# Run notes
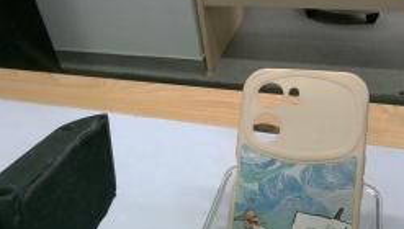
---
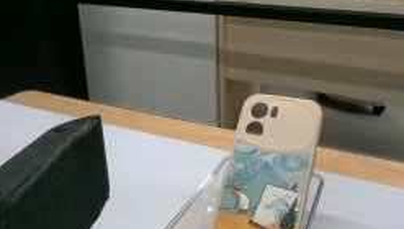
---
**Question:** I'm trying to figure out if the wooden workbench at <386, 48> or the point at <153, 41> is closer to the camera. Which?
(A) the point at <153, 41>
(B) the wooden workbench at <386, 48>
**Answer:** B

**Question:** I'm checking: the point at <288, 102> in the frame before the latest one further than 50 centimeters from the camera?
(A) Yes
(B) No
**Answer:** B

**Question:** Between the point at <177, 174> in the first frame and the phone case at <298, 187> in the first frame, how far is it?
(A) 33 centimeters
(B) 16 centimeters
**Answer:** B

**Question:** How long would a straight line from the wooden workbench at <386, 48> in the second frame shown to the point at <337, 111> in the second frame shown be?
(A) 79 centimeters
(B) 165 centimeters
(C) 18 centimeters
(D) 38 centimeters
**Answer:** A

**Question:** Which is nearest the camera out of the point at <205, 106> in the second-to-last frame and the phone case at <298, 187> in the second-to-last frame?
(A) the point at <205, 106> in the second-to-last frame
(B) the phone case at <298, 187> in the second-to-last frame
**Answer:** B

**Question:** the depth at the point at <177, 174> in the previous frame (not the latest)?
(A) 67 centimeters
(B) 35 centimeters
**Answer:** B

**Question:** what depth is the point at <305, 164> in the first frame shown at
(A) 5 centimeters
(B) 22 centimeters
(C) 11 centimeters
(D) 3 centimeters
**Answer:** B

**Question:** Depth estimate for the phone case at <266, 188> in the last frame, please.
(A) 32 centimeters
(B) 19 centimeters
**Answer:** A

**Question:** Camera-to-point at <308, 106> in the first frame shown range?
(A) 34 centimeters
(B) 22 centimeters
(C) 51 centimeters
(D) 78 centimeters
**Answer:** B

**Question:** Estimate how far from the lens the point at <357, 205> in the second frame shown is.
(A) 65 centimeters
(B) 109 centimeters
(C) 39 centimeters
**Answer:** C

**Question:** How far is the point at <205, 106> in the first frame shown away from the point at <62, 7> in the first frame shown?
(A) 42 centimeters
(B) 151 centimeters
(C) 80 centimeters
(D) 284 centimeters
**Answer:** B

